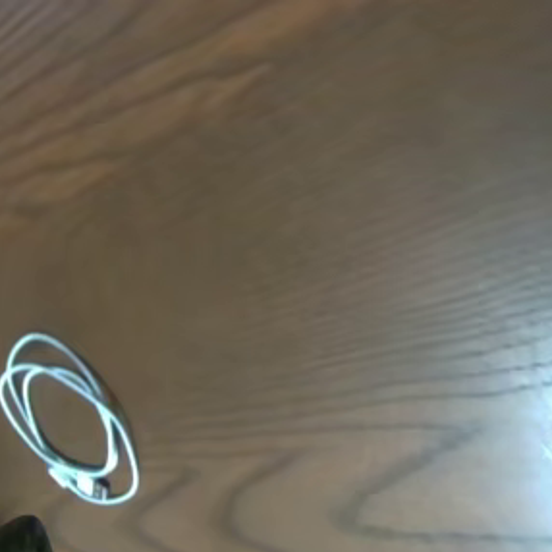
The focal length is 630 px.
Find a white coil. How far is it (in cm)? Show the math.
Location: (78, 475)
Opposite edges: (13, 348), (127, 499)
Size in the image = √((127 - 13)² + (499 - 348)²) = 189 px
True size ≈ 13.3 cm
Depth = focal length × true size / size in the image = 630 × 13.3 / 189 = 44.3 cm
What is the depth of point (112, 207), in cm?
34.0
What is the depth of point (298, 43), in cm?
25.7
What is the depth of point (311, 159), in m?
0.274
